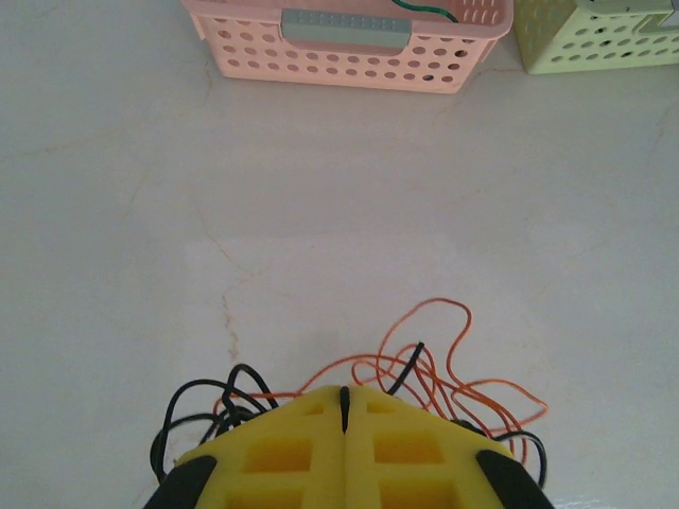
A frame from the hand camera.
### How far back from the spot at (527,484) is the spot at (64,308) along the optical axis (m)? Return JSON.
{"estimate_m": 0.232}

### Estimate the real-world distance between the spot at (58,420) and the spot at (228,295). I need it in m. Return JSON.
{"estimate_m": 0.136}

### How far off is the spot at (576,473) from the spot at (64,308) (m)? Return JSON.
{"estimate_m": 0.371}

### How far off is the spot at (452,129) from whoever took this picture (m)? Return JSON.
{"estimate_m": 0.334}

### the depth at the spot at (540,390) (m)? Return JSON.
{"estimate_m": 0.292}

